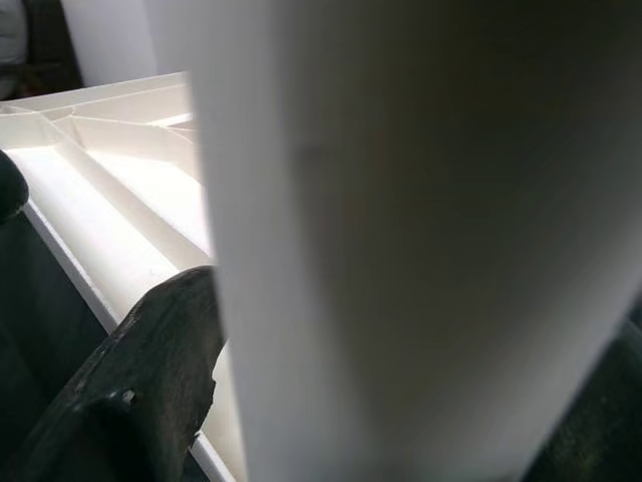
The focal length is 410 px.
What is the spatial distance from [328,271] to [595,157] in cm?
5.2

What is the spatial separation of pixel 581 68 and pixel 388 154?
0.120 ft

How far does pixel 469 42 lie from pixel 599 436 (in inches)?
2.52

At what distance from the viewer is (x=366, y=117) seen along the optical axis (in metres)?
0.074

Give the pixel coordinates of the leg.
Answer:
(420, 231)

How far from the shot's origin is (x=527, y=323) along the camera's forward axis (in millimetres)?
79

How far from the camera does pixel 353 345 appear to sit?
0.229 feet

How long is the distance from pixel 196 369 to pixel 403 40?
7.0 cm

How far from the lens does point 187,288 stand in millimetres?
71

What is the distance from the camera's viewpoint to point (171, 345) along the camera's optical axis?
2.58 inches

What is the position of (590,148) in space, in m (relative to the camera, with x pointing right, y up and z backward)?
(0.048, 0.016, -0.072)

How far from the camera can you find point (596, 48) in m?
0.071

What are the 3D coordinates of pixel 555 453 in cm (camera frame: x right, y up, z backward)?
(3.6, -3.4, -6.3)

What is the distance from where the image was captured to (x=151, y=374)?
6.1 centimetres

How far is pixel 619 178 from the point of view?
0.245ft
